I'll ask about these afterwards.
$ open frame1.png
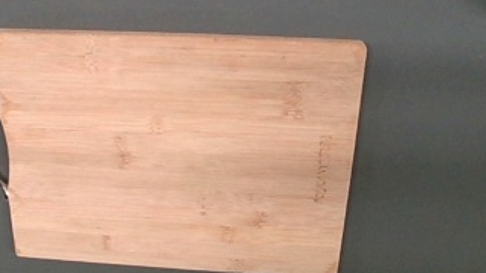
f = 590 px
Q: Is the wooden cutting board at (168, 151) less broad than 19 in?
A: Yes
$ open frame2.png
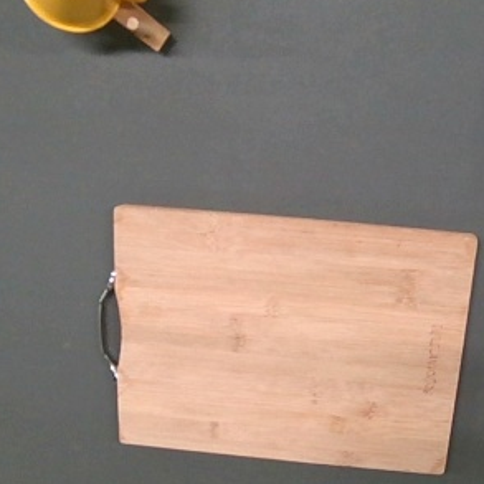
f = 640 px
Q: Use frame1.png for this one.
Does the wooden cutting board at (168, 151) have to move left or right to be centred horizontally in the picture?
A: Right
